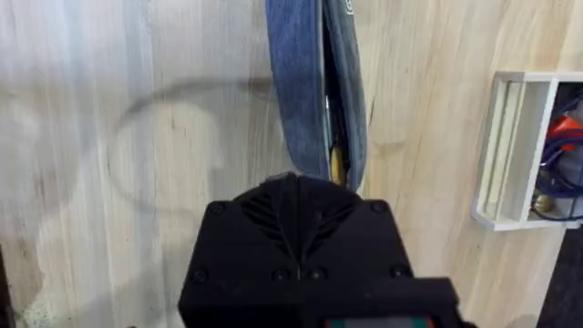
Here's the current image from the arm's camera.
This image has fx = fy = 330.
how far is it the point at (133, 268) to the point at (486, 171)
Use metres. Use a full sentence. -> The real-world distance between the point at (133, 268) and the point at (486, 171) is approximately 0.427 m.
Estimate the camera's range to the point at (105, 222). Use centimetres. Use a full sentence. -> Along the camera's viewing axis, the point at (105, 222) is 34.7 cm out.
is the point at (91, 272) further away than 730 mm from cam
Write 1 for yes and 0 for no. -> 0
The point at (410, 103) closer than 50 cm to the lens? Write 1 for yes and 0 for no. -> 1
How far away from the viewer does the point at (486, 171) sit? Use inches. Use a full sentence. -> Seen from the camera, the point at (486, 171) lies at a depth of 16.0 in.
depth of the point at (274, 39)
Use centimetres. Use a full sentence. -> Measured from the camera, the point at (274, 39) is 29.5 cm away.
